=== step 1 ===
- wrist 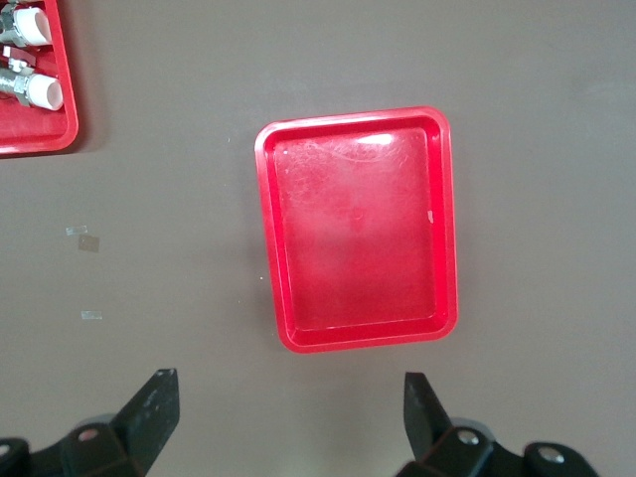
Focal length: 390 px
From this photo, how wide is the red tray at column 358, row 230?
About 27 cm
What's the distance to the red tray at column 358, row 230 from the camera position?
About 57 cm
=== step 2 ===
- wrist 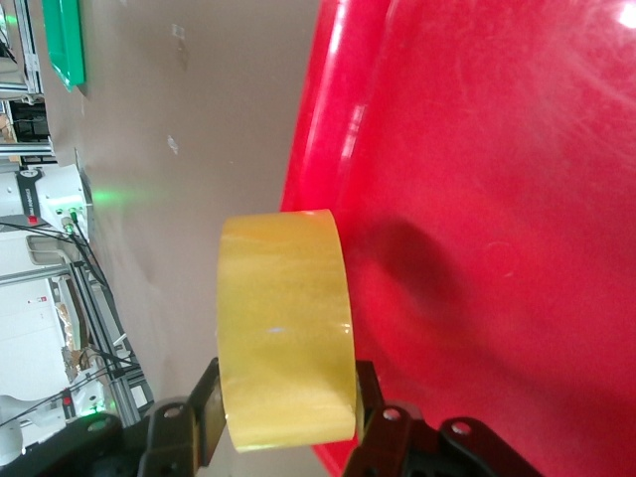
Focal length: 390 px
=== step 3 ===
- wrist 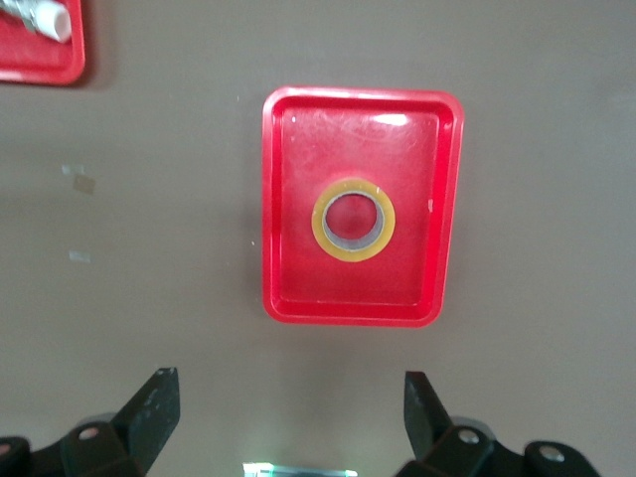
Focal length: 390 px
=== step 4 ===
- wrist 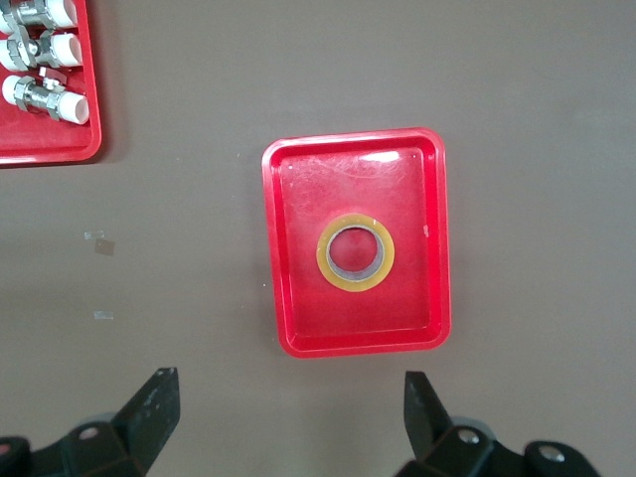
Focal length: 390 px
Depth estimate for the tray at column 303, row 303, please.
About 62 cm
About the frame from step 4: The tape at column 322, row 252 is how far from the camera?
About 56 cm
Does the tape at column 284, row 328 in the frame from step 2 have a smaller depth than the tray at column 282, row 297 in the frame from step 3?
Yes
